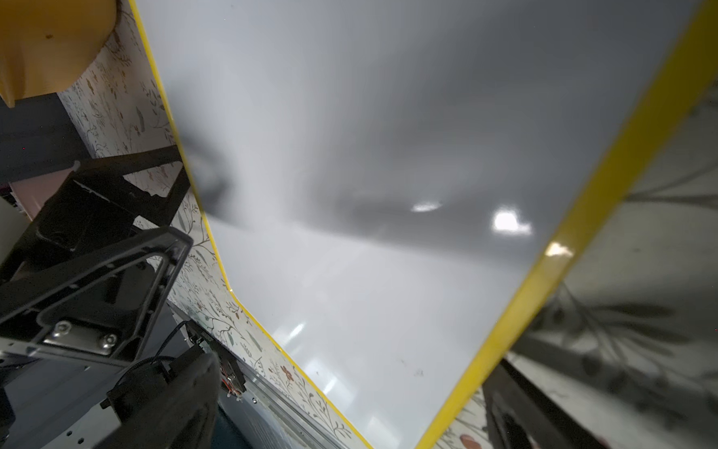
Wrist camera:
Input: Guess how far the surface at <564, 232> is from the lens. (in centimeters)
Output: 7.4
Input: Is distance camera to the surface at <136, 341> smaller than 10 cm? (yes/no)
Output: No
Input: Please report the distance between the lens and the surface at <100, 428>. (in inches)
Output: 14.3
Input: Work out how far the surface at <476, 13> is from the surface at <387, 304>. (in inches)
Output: 4.0
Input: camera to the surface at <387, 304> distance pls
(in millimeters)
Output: 124
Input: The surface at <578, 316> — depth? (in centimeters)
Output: 8.3
